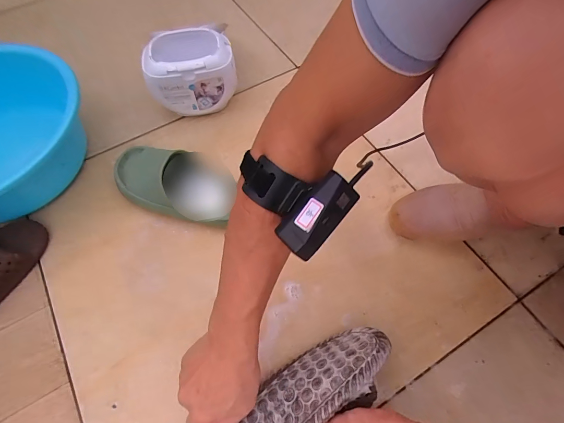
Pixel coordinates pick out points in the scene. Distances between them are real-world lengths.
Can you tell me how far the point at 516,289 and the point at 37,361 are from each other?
708 mm

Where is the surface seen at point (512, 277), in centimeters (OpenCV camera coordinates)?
(34.9, 10.1, 48.7)

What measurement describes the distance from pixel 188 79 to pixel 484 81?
504mm

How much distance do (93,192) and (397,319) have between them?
0.559 meters

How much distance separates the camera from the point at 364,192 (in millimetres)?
552

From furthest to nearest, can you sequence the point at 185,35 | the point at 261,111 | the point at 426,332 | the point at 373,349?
the point at 261,111
the point at 185,35
the point at 426,332
the point at 373,349

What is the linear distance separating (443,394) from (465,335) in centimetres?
8.6

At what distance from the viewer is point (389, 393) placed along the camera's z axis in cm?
41.4

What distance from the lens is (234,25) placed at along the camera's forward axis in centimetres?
74.3

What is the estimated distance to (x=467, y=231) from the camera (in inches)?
18.75

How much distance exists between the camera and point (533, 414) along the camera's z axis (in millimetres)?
402

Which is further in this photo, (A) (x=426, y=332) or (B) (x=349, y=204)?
(A) (x=426, y=332)

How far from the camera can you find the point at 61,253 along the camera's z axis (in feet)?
1.695

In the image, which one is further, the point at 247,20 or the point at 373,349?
the point at 247,20

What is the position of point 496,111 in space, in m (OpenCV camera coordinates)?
(0.110, -0.051, 0.165)

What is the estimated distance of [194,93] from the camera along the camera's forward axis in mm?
586

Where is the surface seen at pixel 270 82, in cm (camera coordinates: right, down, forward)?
(-2.7, -27.9, 69.0)

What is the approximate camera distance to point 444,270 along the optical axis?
49.4cm

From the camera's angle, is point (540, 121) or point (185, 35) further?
point (185, 35)

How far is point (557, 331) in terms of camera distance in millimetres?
448

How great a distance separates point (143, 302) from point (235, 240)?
0.874ft

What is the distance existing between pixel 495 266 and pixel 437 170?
18.2cm

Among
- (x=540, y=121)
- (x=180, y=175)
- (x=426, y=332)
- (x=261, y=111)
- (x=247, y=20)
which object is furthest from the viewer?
(x=247, y=20)
